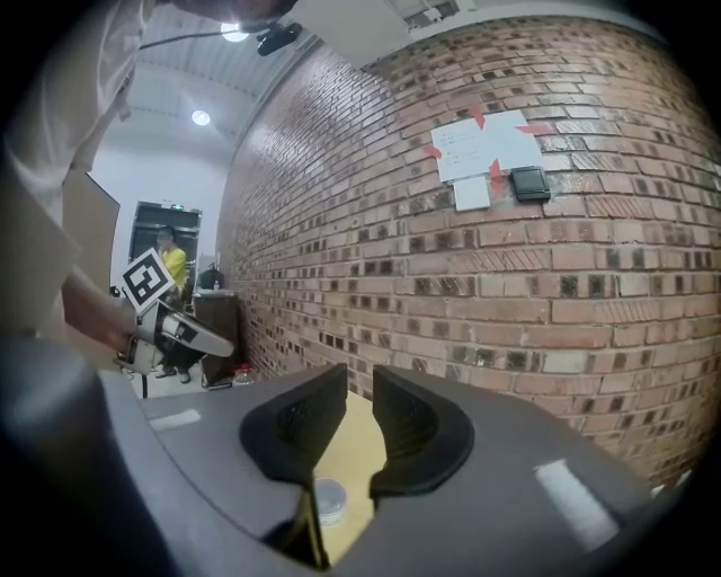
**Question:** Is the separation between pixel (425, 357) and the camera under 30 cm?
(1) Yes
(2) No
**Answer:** (2) No

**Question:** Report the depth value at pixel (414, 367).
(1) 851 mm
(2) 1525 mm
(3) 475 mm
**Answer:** (3) 475 mm

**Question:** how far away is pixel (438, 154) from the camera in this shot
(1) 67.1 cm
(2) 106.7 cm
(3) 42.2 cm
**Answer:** (3) 42.2 cm

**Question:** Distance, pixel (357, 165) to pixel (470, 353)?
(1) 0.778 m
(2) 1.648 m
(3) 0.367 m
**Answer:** (1) 0.778 m

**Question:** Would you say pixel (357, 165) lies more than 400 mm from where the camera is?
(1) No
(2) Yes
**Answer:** (2) Yes

